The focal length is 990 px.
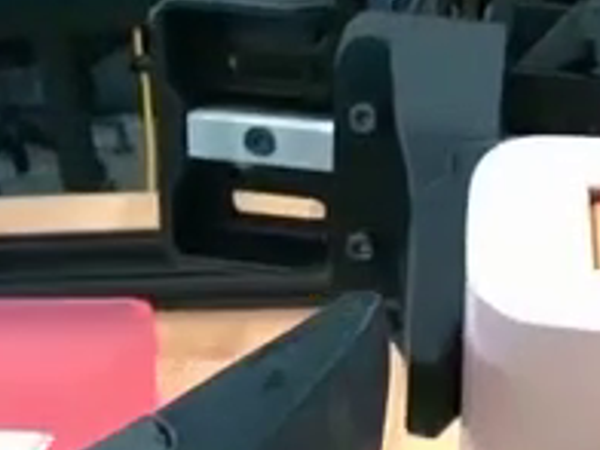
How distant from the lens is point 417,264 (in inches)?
5.06

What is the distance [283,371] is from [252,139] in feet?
0.383

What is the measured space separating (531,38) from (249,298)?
0.429 metres

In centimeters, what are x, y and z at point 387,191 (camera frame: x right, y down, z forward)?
(1.6, -0.6, 17.9)

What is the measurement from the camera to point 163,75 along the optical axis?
0.198m

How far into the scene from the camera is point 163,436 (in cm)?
7.6

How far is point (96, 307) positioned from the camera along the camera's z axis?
0.489 meters

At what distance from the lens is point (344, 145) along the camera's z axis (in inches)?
7.13

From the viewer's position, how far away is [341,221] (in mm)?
188

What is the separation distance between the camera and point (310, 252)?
0.695ft

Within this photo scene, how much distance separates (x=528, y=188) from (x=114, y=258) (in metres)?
0.577

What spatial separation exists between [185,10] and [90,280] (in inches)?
18.15

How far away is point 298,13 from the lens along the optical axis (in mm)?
189

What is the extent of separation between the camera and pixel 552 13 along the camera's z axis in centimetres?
19.2

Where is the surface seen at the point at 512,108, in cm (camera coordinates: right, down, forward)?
(4.0, -2.2, 18.6)

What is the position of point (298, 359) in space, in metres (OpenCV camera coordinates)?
(0.000, 0.012, 0.089)

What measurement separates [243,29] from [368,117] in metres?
0.035
